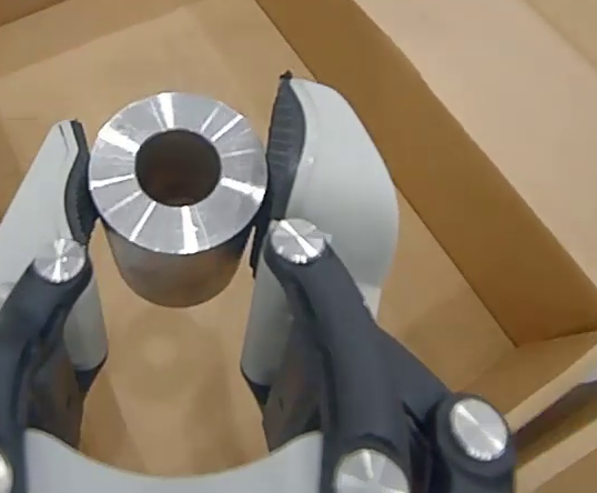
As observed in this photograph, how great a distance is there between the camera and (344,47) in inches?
11.36

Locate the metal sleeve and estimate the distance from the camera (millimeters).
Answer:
(124, 207), 104 millimeters

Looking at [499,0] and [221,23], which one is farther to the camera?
[499,0]

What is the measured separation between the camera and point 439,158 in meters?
0.27

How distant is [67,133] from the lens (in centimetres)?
10.8

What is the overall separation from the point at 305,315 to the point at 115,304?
0.20 meters

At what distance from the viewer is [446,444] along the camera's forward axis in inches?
3.11

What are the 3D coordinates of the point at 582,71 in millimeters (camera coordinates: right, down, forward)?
(187, -115, 370)

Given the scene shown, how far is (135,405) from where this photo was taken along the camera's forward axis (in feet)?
0.81

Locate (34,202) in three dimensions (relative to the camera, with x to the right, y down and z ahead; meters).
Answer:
(-0.051, -0.007, 0.096)

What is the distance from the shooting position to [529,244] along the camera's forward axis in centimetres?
25.3

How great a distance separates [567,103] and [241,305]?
8.59 inches

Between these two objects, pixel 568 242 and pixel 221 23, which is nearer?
pixel 568 242

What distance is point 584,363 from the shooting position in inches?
8.91

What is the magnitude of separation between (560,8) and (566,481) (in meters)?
0.30

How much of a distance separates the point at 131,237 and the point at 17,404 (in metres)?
0.04

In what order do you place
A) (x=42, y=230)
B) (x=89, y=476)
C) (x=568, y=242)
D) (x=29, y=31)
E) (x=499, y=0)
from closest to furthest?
1. (x=89, y=476)
2. (x=42, y=230)
3. (x=568, y=242)
4. (x=29, y=31)
5. (x=499, y=0)

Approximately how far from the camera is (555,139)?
283 mm
